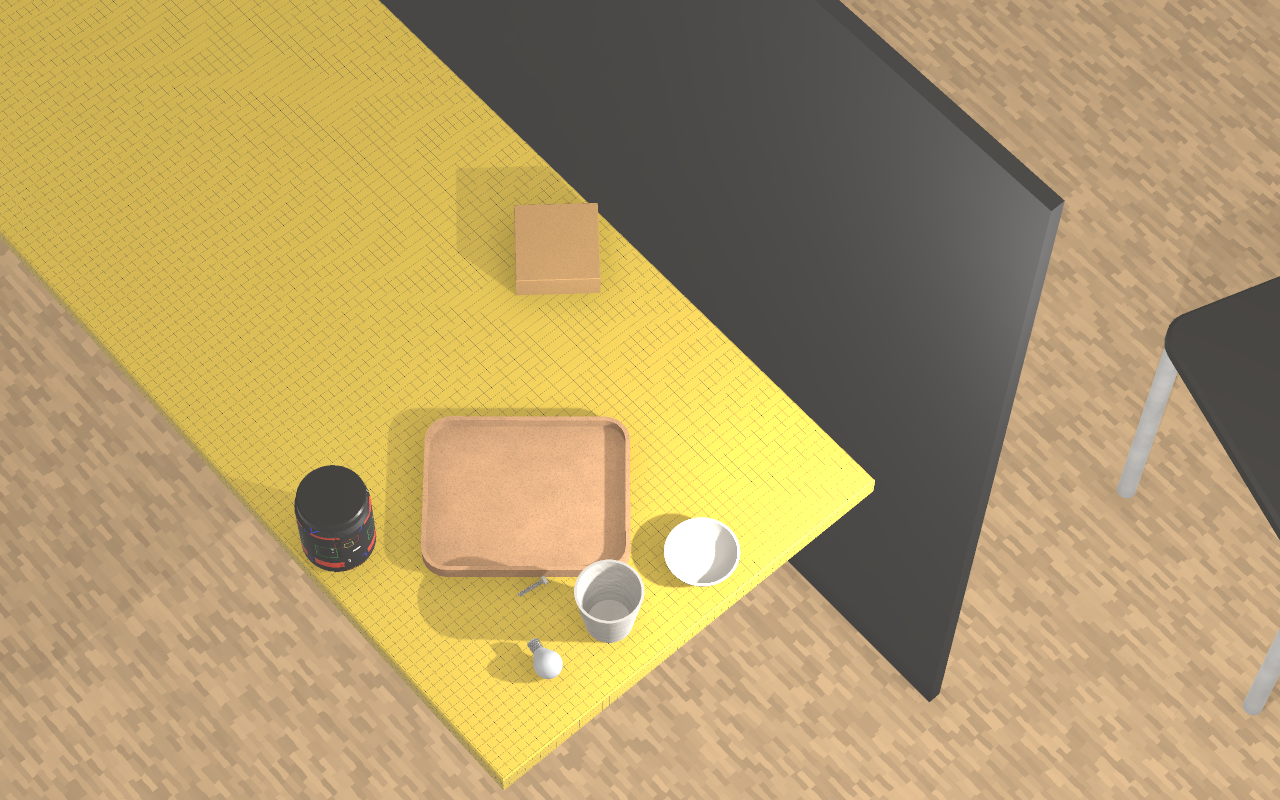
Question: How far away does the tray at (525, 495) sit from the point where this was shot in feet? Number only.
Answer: 10.7

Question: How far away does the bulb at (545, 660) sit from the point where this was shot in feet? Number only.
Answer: 10.3

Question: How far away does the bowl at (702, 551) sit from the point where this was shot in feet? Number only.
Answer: 10.6

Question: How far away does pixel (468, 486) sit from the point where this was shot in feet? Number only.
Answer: 10.8

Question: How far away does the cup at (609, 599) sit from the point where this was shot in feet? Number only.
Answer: 10.5

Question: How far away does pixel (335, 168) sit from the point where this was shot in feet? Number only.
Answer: 11.4

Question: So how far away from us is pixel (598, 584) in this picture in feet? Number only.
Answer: 10.4

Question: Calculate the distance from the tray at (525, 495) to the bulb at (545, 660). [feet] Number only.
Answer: 0.7

